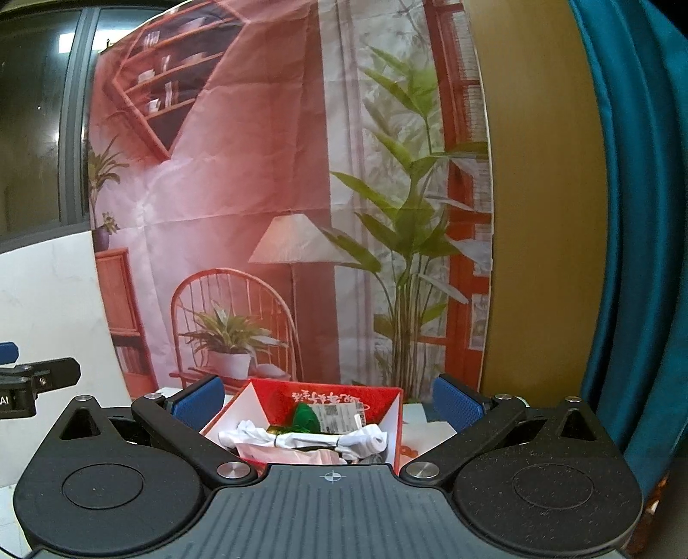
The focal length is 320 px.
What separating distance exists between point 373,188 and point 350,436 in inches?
20.91

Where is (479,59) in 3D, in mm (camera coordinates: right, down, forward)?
(367, -591, 556)

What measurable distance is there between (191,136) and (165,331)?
597 mm

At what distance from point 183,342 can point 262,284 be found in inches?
13.59

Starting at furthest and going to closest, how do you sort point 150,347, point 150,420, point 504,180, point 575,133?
1. point 150,347
2. point 504,180
3. point 575,133
4. point 150,420

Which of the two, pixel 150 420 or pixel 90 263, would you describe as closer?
pixel 150 420

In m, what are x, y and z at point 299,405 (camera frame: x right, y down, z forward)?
(-0.056, 0.199, 0.588)

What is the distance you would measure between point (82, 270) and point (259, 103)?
941 millimetres

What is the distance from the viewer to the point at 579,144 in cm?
46.2

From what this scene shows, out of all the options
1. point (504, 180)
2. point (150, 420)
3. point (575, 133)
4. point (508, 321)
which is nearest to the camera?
point (150, 420)

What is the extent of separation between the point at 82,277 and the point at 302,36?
3.778ft

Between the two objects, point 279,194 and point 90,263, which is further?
point 90,263

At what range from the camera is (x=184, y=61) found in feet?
2.18

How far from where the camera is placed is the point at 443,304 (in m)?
0.75

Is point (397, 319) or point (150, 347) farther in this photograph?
point (150, 347)

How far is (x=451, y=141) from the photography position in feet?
2.10

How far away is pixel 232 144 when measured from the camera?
728 mm

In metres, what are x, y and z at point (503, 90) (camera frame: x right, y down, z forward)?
(0.407, -0.489, 0.548)

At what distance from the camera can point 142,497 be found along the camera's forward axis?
0.04 meters

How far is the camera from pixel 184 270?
85.2cm

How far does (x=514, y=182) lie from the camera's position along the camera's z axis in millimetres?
608

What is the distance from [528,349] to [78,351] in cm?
154.8

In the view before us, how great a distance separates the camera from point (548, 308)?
0.62 metres
